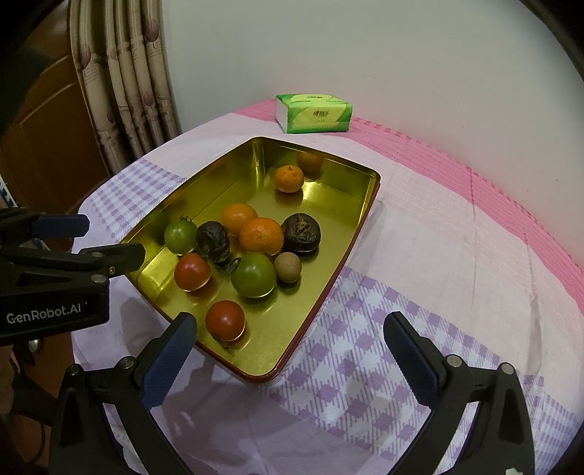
- Can you tell how far the surface at [303, 119] is from the camera?
[A] 30.9 inches
[B] 66.4 inches
[C] 14.4 inches
[D] 6.7 inches
- [C] 14.4 inches
- Can you tell how far the surface at [364, 435] is from the camera?
[A] 9.9 inches
[B] 4.6 inches
- [B] 4.6 inches
- Can you tell how far the surface at [318, 265] is from the camera?
[A] 8.3 inches
[B] 14.3 inches
[C] 2.8 inches
[D] 4.8 inches
- [A] 8.3 inches
